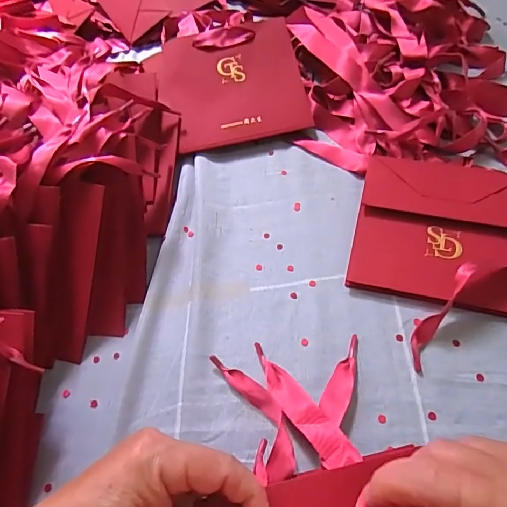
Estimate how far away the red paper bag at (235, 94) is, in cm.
45.5
